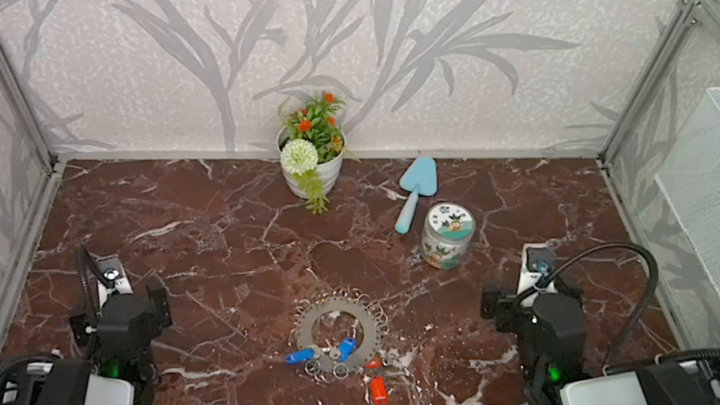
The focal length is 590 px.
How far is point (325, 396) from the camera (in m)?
0.91
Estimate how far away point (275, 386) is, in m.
0.92
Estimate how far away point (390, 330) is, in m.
0.98
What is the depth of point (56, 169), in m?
1.26
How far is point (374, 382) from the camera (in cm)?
92.2
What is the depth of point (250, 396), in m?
0.91
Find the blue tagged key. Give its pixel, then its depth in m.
(346, 349), 0.961 m
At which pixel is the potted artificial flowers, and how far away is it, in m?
(310, 141), 1.051 m
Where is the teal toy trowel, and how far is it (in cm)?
(421, 177), 119.4 cm
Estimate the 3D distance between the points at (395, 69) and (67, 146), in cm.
70.3
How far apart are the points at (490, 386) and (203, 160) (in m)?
0.70
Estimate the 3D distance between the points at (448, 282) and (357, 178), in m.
0.29
